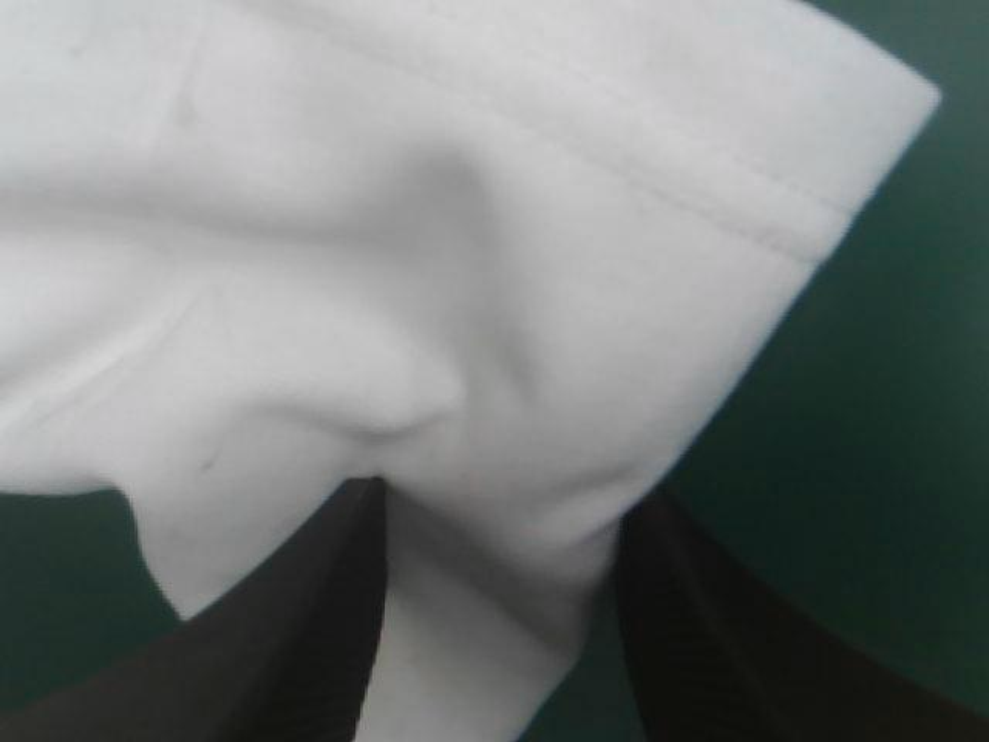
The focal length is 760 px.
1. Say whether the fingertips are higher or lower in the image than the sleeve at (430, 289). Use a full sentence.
The fingertips are lower in the image.
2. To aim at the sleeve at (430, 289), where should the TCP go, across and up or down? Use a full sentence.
Getting the TCP in line with the sleeve at (430, 289) takes 1.1 cm left and 3.9 cm up.
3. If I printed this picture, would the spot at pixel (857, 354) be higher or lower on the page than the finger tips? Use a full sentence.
The spot at pixel (857, 354) is higher in the picture.
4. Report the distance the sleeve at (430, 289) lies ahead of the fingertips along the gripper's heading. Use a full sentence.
The sleeve at (430, 289) lies ahead of the gripper tips, along the gripper axis, by 0.8 cm.
